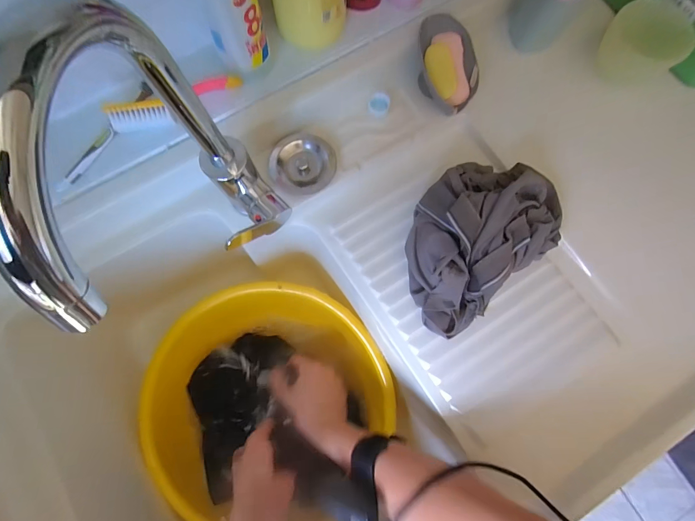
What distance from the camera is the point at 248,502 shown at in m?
0.374

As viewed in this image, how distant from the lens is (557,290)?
1.428ft

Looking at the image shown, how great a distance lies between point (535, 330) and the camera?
17.07 inches

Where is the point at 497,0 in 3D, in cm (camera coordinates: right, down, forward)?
(20.4, -35.4, 47.4)

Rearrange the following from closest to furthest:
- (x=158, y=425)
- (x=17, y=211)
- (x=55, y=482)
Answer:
1. (x=17, y=211)
2. (x=55, y=482)
3. (x=158, y=425)

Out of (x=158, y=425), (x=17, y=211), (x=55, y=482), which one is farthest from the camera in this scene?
(x=158, y=425)

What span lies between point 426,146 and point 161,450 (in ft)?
1.851

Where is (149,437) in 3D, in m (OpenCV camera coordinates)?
(-0.277, 0.249, 0.488)

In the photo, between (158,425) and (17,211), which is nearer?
(17,211)

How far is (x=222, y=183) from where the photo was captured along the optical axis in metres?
0.354

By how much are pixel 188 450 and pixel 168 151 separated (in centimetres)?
42.3

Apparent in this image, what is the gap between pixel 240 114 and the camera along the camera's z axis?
423 mm

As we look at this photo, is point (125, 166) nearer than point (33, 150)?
No

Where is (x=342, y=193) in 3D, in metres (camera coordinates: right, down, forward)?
(-0.007, -0.089, 0.464)

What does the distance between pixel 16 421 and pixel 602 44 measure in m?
0.859

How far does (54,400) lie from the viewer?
1.354 feet

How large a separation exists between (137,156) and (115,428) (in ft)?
1.183

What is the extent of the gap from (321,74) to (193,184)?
0.216 meters

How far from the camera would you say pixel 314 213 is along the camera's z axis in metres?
0.462

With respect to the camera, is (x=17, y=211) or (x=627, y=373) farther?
(x=627, y=373)

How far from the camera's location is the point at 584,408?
0.410m

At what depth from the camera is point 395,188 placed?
0.470 meters

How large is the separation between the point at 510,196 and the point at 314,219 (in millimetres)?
237
